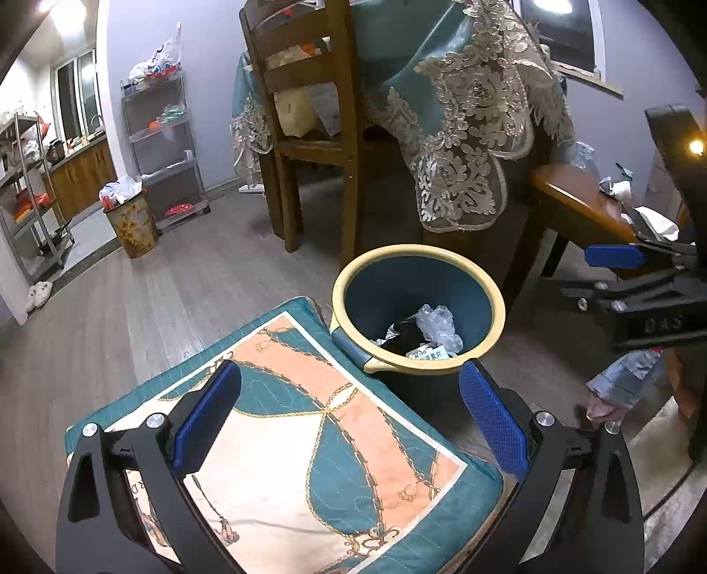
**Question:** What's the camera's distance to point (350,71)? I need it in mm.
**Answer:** Around 399 millimetres.

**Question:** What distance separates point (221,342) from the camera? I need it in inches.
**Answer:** Its depth is about 14.7 inches.

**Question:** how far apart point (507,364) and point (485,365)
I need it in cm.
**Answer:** They're about 6.4 centimetres apart.

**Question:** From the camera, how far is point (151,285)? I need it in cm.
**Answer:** Maybe 86.3 centimetres.

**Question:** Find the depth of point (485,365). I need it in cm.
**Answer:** 57.9 centimetres or so.

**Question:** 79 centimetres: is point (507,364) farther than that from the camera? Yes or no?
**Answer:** No

